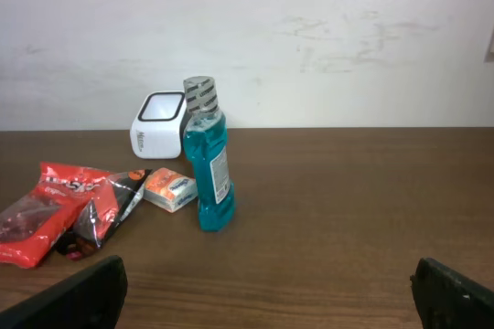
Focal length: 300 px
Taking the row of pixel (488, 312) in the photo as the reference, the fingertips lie above it.
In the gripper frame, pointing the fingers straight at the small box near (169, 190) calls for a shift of 13 centimetres to the left and 12 centimetres down.
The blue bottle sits 23 centimetres from the gripper's fingertips.
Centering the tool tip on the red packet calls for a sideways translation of 27 centimetres to the left.
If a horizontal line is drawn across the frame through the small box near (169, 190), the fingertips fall below it.
